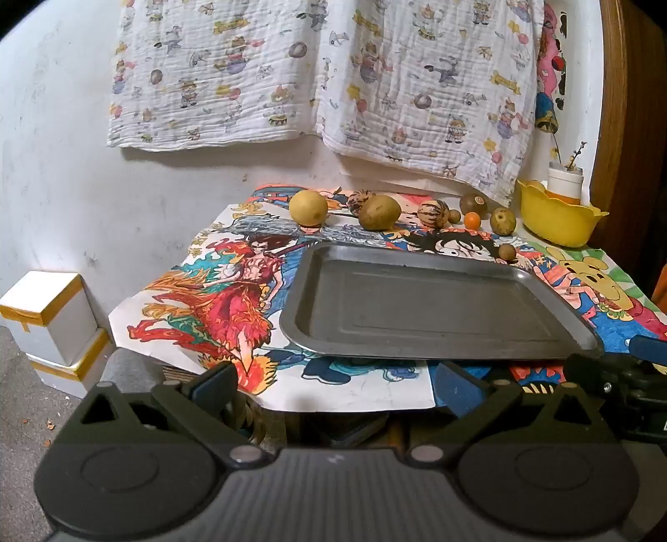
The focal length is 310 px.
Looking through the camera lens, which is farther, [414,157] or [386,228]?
[414,157]

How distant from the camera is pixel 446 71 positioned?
476 millimetres

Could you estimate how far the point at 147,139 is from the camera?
55.0cm

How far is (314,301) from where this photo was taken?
0.284 m

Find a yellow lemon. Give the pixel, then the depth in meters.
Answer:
(308,207), 0.441 meters

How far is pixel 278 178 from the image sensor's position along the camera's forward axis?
2.065 feet

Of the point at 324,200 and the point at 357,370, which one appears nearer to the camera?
the point at 357,370

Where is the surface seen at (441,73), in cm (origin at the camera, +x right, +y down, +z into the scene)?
(21.0, -43.3, 47.9)

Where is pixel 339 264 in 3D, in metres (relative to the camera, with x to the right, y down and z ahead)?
(0.004, -0.029, 0.359)

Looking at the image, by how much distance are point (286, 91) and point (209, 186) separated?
0.914 ft

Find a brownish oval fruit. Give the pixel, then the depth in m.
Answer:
[379, 212], 0.449 m

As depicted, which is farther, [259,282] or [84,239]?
[84,239]

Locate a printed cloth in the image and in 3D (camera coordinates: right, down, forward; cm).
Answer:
[316,75], at (-3.9, -42.1, 50.0)

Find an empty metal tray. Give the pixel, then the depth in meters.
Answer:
(438, 333), 0.260 meters

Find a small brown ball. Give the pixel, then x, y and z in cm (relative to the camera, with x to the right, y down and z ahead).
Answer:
[507, 252], at (25.9, -5.6, 41.6)

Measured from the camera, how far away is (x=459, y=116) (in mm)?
525

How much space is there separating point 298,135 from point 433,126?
0.274 meters

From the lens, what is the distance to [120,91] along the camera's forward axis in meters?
0.475

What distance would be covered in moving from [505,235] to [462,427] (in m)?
0.550

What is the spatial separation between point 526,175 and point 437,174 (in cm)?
23.7

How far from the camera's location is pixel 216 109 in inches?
20.95

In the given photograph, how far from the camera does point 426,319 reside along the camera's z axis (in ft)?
0.912

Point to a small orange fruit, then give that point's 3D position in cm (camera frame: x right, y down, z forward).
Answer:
(472, 220), at (25.0, -12.7, 52.1)
